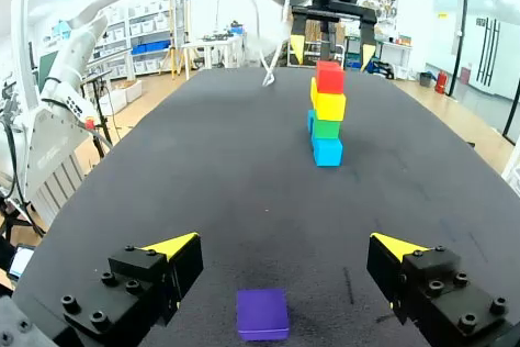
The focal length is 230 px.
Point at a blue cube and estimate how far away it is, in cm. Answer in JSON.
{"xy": [326, 147], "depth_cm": 28.6}
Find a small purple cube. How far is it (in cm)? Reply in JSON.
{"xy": [262, 316], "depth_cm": 11.1}
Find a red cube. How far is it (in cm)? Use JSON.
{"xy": [331, 76], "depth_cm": 26.3}
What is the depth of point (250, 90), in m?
0.554
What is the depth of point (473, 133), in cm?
235.9
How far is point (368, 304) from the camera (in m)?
0.145
